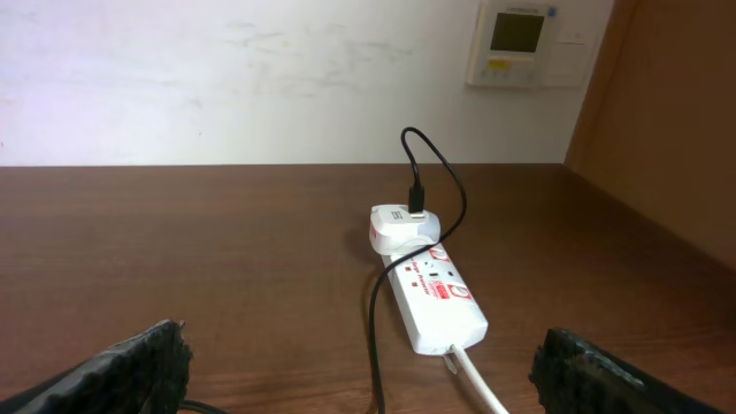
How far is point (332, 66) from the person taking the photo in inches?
21.87

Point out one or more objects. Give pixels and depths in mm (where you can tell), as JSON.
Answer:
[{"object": "thermostat", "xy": [519, 43], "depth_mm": 576}, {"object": "cable", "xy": [372, 317]}]

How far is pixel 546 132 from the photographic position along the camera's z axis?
2.240 ft

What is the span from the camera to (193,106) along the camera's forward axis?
544 mm

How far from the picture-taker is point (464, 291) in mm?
338

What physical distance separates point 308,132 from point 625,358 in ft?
1.599

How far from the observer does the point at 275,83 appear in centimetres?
55.2

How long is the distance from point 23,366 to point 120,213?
21.9 cm

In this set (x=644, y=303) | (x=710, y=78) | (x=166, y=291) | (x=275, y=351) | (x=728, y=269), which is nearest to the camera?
(x=275, y=351)

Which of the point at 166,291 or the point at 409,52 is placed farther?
the point at 409,52

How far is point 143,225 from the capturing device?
0.432 metres

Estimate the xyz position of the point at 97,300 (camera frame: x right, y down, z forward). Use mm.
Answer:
(-237, 84, 327)

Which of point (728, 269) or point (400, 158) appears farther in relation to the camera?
point (400, 158)

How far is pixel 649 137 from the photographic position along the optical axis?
55.4 centimetres

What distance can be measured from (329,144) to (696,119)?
0.513m

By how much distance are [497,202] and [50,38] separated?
638 millimetres

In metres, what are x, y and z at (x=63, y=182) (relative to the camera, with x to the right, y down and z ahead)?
(-0.412, -0.032, 0.507)

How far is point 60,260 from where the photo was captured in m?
0.369
